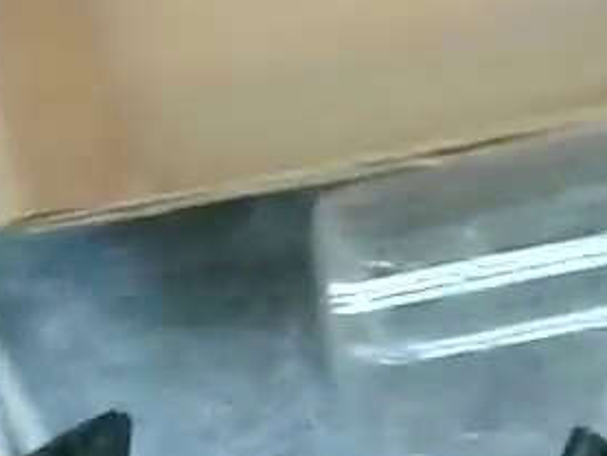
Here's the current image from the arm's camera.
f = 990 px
The z-distance from the camera to the surface at [185, 231] is 17 centimeters.
The distance from the camera to the surface at [42, 5] is 15 centimeters.
Along the camera's viewing axis, the surface at [71, 128] is 15 centimeters out.
The actual distance between the surface at [182, 446] and the surface at [71, 128] is close to 6 centimeters.
The camera sees the surface at [182, 446] at a depth of 17 centimeters.
The surface at [570, 196] has a depth from the camera of 15 centimeters.
